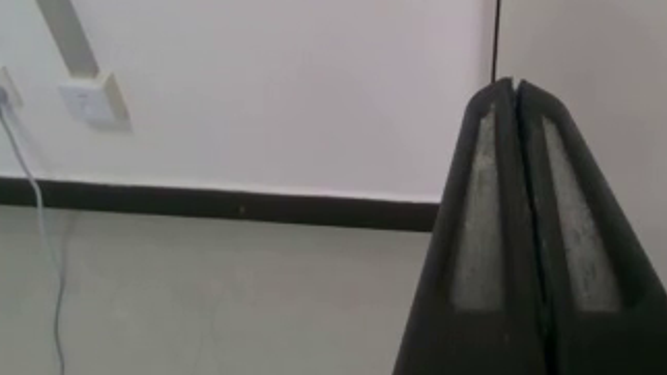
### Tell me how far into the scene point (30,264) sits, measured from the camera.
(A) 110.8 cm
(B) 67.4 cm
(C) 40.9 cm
A

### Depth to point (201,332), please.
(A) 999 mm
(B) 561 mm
A

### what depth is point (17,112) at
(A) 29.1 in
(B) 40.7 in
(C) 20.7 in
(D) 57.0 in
B

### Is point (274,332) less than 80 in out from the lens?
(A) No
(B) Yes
B

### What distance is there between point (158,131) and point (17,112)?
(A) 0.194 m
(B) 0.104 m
A

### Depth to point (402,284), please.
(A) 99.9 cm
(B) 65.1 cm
A

